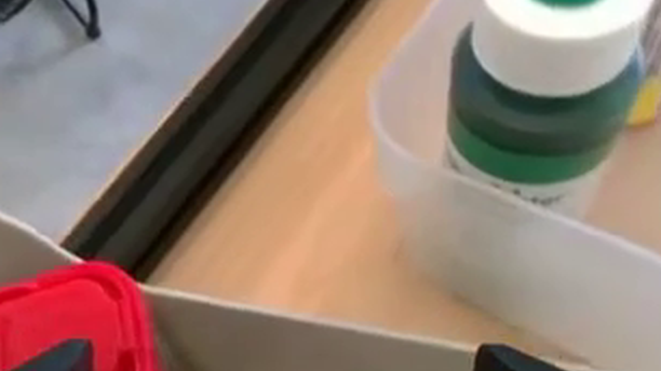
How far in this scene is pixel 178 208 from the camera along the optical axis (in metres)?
0.214

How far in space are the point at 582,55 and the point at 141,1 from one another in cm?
153.4

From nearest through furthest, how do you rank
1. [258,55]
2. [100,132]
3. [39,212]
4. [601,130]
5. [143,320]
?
[143,320], [601,130], [258,55], [39,212], [100,132]

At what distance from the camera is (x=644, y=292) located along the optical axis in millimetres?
138

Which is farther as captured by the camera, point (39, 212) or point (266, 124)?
point (39, 212)

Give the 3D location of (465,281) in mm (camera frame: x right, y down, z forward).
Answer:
(34, 25, 186)

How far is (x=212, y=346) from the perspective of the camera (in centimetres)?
15.8

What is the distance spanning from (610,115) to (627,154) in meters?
0.092

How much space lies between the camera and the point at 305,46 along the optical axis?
0.788 feet

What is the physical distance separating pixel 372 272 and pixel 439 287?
19 millimetres

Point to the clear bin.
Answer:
(426, 363)

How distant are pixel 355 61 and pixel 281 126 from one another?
35mm

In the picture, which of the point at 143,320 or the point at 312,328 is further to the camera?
the point at 312,328

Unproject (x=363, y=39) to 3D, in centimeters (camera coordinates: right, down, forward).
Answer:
(1.0, -5.0, 25.4)

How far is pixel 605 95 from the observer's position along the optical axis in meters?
0.133

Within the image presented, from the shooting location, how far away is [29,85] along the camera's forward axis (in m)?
1.424

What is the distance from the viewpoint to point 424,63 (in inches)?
6.75

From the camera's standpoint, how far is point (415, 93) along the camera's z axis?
172 millimetres
